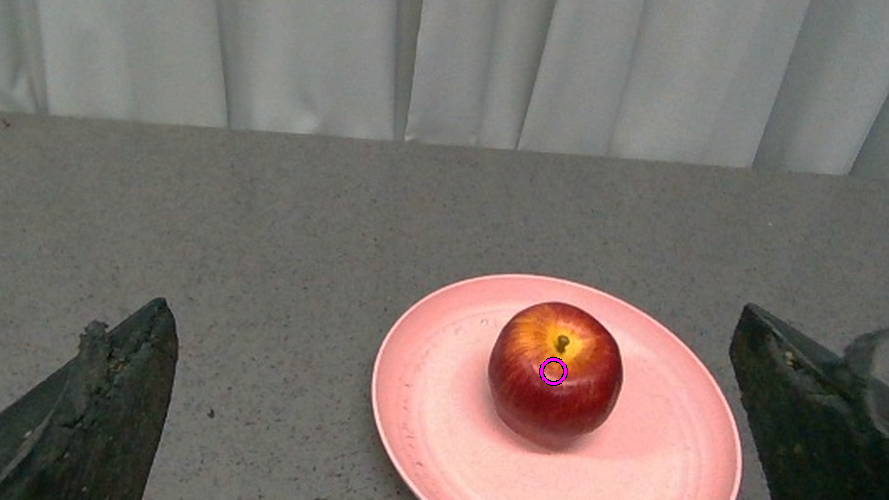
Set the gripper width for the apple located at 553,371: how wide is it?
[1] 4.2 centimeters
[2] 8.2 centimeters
[2] 8.2 centimeters
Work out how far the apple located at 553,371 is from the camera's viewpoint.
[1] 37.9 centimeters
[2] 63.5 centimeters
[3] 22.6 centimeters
[1] 37.9 centimeters
